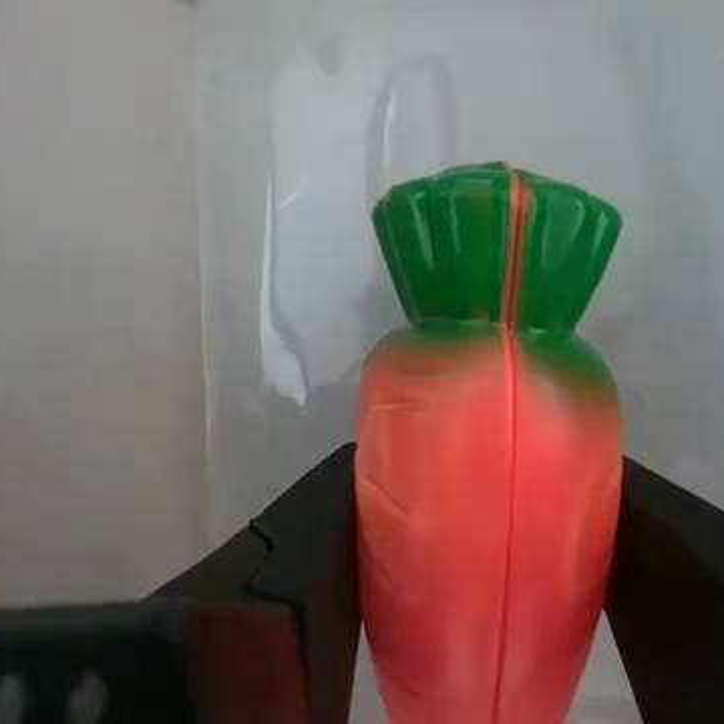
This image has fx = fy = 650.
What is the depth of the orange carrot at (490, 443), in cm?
8.2
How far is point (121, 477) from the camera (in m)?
0.126
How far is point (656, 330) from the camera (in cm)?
11.6
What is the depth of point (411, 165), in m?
0.117
